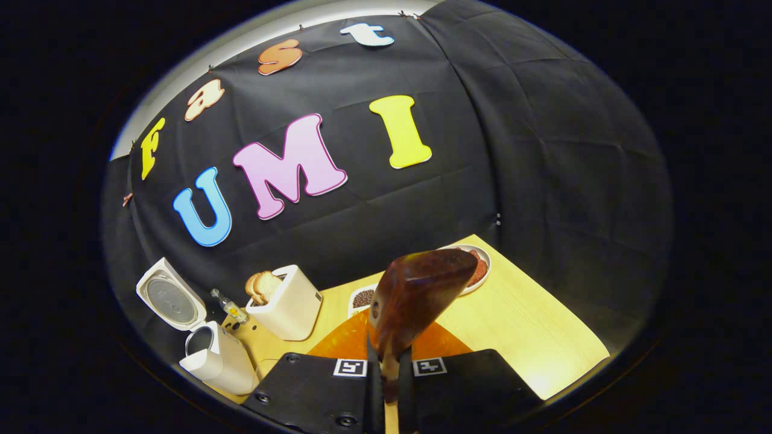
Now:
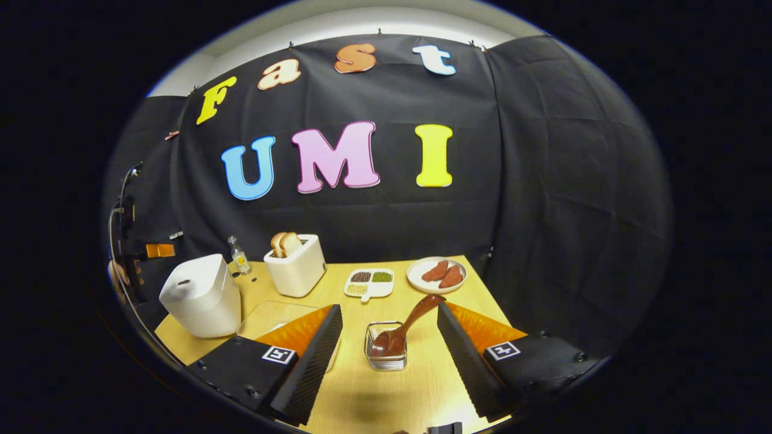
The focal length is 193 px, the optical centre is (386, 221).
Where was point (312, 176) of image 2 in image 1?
[268, 196]
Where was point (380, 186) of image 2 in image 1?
[349, 183]
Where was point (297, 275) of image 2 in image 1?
[289, 318]
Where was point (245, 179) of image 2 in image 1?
[203, 223]
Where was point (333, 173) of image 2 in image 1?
[291, 186]
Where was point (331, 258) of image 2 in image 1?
[326, 282]
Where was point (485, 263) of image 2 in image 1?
[496, 232]
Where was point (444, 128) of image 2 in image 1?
[403, 97]
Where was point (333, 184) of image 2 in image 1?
[295, 198]
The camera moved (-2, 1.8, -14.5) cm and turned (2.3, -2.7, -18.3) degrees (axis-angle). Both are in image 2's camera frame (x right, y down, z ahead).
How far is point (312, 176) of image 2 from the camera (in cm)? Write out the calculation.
Match in image 1: (268, 196)
Lens distortion: too large to triangulate
Depth by eye ≈ 73.4 cm
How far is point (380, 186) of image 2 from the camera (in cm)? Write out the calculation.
Match in image 1: (349, 183)
Lens distortion: small
With the camera's turn undone = (349, 183) rotated by (-2.3, 2.7, 18.3) degrees = (371, 183)
Disparity in x = 371 - 380 = -9 px, too small to triangulate
Depth by eye ≈ 77.4 cm
